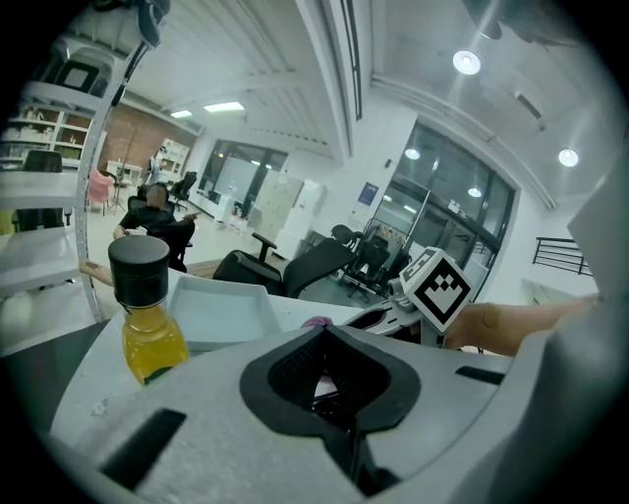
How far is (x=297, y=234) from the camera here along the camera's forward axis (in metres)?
2.857

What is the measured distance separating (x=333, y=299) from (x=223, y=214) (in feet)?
11.411

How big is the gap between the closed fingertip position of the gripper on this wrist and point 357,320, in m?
0.131

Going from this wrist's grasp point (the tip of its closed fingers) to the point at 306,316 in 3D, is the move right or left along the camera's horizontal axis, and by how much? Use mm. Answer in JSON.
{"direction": "left", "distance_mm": 48}

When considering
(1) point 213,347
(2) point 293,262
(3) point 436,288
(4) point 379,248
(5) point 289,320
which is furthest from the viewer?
(4) point 379,248

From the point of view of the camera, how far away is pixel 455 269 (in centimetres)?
12.7

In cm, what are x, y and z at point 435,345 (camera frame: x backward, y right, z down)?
(-12.5, 12.7, 10.3)

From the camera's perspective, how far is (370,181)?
289.6cm

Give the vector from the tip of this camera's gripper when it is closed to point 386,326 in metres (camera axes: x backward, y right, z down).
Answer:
(-0.048, 0.069, 0.034)

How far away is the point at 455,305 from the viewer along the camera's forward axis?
121 millimetres

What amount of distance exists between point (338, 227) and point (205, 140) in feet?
19.219

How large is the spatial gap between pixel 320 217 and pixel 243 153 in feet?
10.827

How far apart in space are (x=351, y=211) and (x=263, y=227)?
6.147 feet

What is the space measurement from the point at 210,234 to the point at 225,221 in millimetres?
980

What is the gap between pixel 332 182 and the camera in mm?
3041

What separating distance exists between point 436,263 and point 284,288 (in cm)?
113.3

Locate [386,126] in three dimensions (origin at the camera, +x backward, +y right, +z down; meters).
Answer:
(-2.668, 1.508, -2.905)

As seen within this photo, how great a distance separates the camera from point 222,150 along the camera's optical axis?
3709 mm

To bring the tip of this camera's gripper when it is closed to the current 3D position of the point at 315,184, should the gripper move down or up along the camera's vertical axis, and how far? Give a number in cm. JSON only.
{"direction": "up", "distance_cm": 140.2}

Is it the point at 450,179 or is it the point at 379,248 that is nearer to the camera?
the point at 379,248

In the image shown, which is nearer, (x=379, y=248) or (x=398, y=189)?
(x=379, y=248)

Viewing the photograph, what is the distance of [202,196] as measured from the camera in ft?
12.546

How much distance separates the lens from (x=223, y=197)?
3.426 m

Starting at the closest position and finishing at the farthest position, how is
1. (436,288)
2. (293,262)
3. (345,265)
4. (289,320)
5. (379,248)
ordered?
(436,288)
(289,320)
(345,265)
(293,262)
(379,248)

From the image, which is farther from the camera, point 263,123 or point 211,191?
point 211,191

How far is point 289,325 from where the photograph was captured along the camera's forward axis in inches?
12.56

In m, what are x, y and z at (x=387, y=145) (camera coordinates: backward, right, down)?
(-2.732, 1.473, -2.381)
